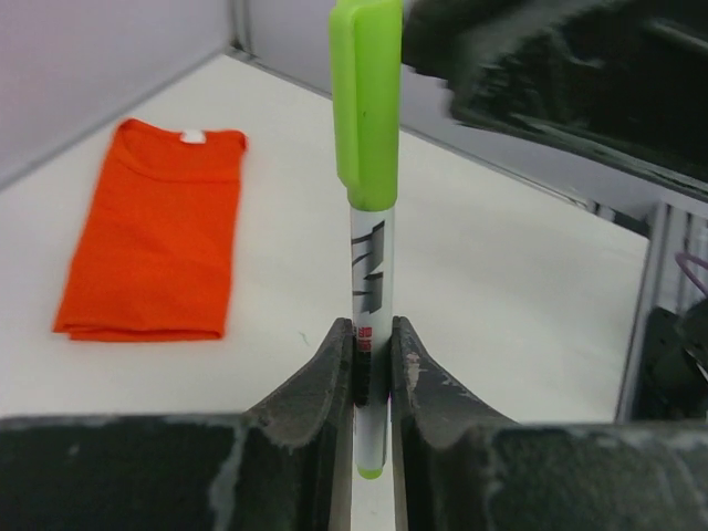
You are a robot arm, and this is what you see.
1. Quick one: is the folded orange shirt under 31 cm wide? Answer yes or no.
yes
2. Out of the green pen cap and the folded orange shirt, which one is the farther away? Answer in a sentence.
That would be the folded orange shirt.
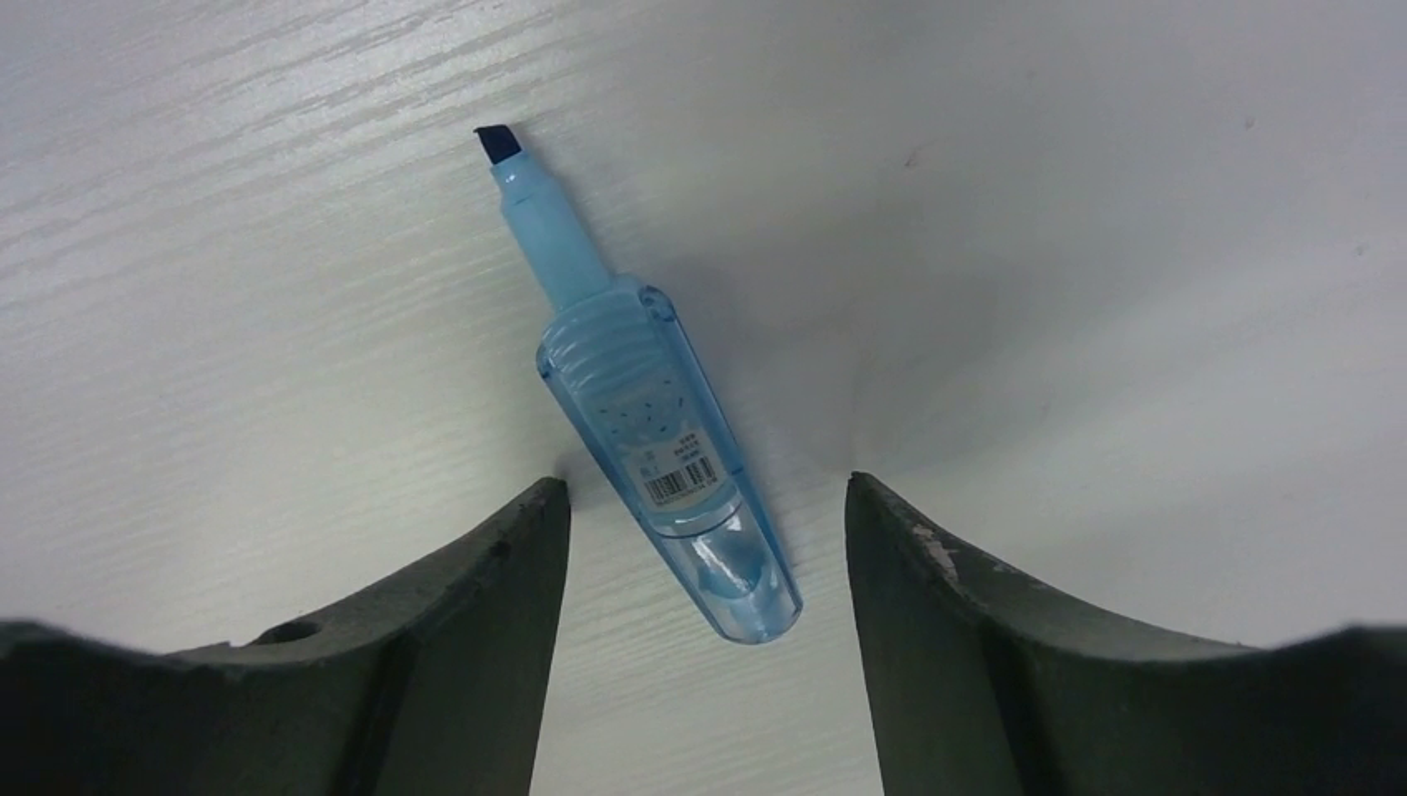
3. Quick one: is the blue highlighter under 5 cm wide? Answer yes or no.
yes
